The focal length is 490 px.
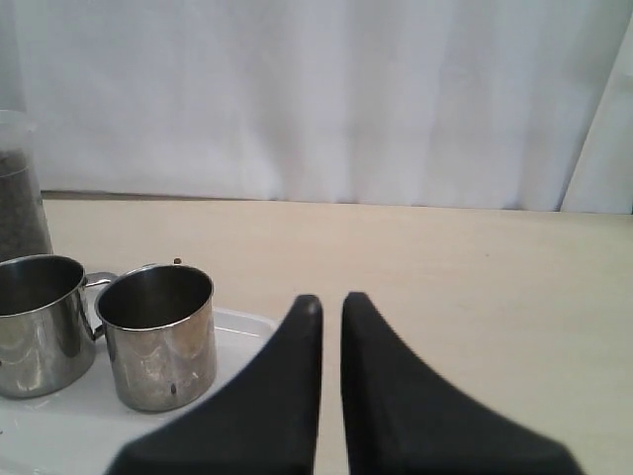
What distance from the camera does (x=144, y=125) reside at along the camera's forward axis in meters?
0.68

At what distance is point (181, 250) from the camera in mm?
585

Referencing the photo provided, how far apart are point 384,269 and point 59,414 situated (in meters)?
0.34

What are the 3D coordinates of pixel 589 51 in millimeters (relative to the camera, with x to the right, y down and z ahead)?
(345, -209, 618)

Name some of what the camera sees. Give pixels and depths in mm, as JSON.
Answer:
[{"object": "mugs", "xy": [39, 321], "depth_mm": 353}]

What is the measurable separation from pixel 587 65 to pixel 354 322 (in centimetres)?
66.1

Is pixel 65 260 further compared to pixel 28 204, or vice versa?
pixel 28 204

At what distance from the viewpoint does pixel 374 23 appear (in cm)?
60.9

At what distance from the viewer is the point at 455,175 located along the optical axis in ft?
2.31

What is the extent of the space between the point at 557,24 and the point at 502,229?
263mm

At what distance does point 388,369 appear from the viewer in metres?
0.08

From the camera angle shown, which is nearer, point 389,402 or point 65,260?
point 389,402

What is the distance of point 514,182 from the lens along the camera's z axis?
0.71 meters

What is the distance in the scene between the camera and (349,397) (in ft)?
0.33

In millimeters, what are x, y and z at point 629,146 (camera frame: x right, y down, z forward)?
(428, -97, 670)

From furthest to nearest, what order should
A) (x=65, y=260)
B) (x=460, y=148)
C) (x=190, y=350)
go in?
(x=460, y=148) → (x=65, y=260) → (x=190, y=350)

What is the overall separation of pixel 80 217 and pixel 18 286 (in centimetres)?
27.4

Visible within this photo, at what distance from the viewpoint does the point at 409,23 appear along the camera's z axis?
60.7cm
